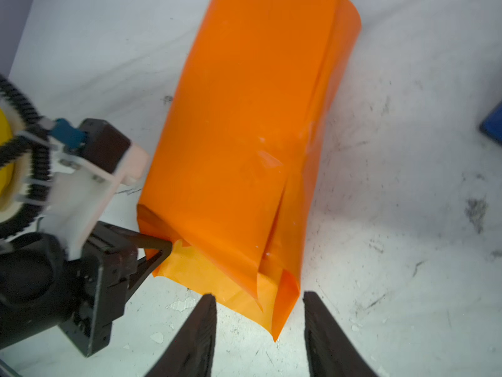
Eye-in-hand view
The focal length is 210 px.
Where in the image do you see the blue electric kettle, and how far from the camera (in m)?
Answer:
I can't see the blue electric kettle here.
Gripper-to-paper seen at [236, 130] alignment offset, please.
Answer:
Left: 0.013 meters / up: 0.047 meters
